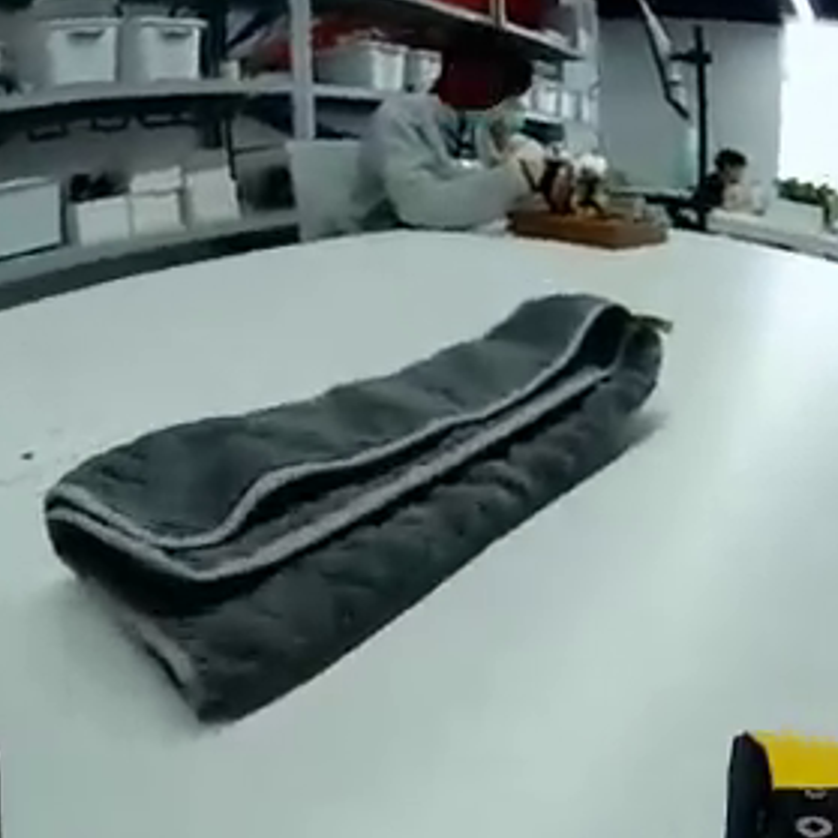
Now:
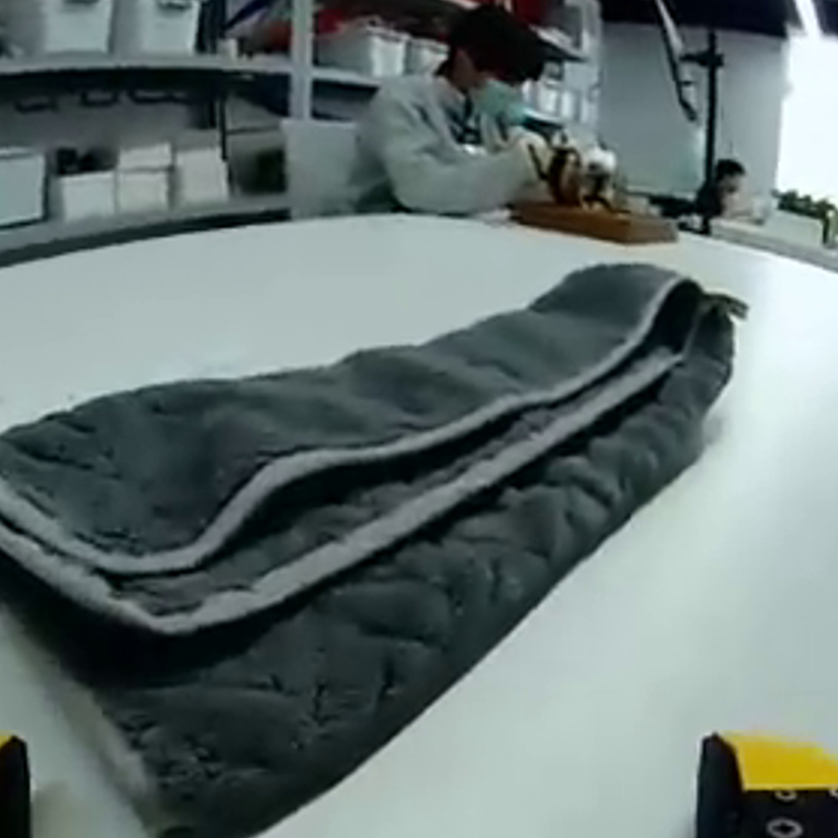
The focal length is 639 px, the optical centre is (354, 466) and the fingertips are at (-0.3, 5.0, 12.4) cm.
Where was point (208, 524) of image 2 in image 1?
[226, 516]
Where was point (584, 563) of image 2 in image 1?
[501, 539]
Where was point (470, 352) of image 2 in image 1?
[426, 381]
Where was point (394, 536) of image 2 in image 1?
[347, 521]
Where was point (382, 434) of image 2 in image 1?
[347, 450]
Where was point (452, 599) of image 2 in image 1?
[388, 562]
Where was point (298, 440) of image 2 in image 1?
[287, 457]
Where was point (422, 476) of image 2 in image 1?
[372, 479]
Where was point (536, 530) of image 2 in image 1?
[455, 516]
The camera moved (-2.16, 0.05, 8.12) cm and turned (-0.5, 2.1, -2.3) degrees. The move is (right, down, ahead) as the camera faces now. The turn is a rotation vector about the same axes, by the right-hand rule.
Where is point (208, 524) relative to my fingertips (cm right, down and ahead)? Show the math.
In image 1: (226, 516)
Lens distortion: small
Without the rotation = (226, 516) rotated by (0.5, -2.1, 2.3) degrees = (200, 505)
Shift in y = 505 − 524 = -19 px
Pixels from centre = 505 − 466 = 39 px
Depth = (focal length × move down − pixels from centre × move ahead) / shift = (639 × 0.05 − 39 × 8.12) / (-19) = (31.95 − 316.68) / (-19) = -284.73 / (-19) = 15.0 cm
Right of the camera = (x − centre x) × depth / focal length = (208 − 354) × 15.0 / 639 = -3.4 cm
Down from the camera = (y − centre y) × depth / focal length = (524 − 466) × 15.0 / 639 = 1.4 cm
Offset = (right, down, depth) − fingertips = (-3.4, 1.4, 15.0) − (-0.3, 5.0, 12.4) = (-3.1, -3.6, 2.6) cm
Between the fingers? no
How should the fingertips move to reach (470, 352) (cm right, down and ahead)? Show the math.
In image 1: (426, 381)
Lens distortion: small
Without the rotation = (426, 381) rotated by (0.5, -2.1, 2.3) degrees = (406, 378)
Shift in x = 406 − 470 = -64 px
Pixels from centre = 406 − 354 = 52 px
Depth = (focal length × move right − pixels from centre × move ahead) / shift = (639 × (-2.16) − 52 × 8.12) / (-64) = (-1380.24 − 422.24) / (-64) = -1802.48 / (-64) = 28.2 cm
Right of the camera = (x − centre x) × depth / focal length = (470 − 354) × 28.2 / 639 = 5.1 cm
Down from the camera = (y − centre y) × depth / focal length = (352 − 466) × 28.2 / 639 = -5.0 cm
Offset = (right, down, depth) − fingertips = (5.1, -5.0, 28.2) − (-0.3, 5.0, 12.4) = (5.4, -10.0, 15.8) cm
Between the fingers? no
